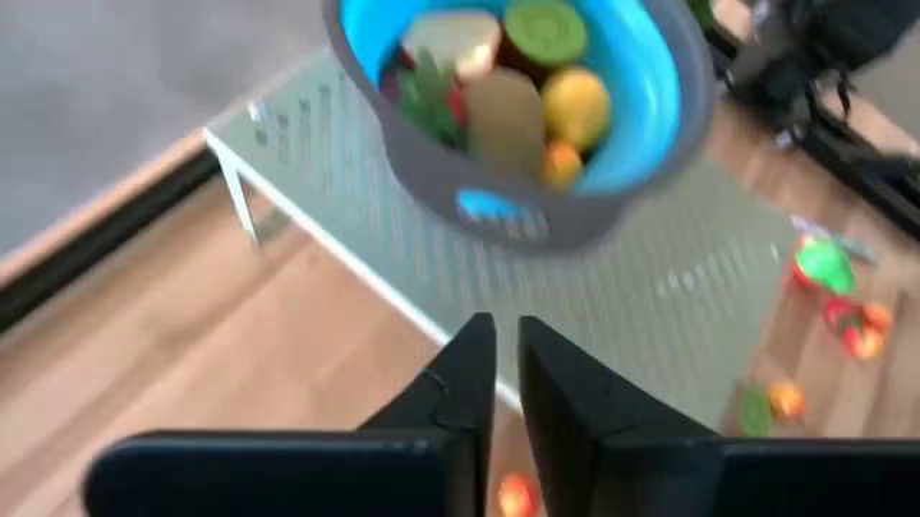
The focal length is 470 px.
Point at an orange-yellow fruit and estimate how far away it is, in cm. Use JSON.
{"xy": [784, 394], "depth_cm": 43.7}
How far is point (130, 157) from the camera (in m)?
1.21
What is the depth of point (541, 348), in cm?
8.7
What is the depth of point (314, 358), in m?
0.36
